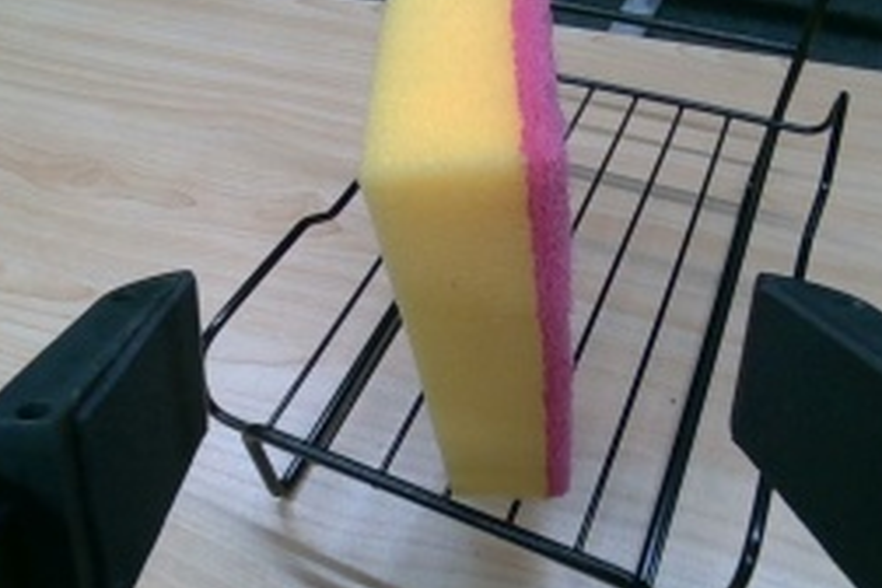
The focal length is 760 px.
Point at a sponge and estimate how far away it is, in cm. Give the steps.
Position in the image: (463, 180)
Edge pixels: (376, 233), (568, 219)
Span in the image = √((568 - 376)² + (233 - 219)²) = 193 px
Real span ≈ 3.1 cm
Distance = focal length · real span / span in the image = 760 · 3.1 / 193 = 12.2 cm
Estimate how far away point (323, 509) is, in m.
0.231
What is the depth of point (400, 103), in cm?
12.2
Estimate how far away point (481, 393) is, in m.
0.154
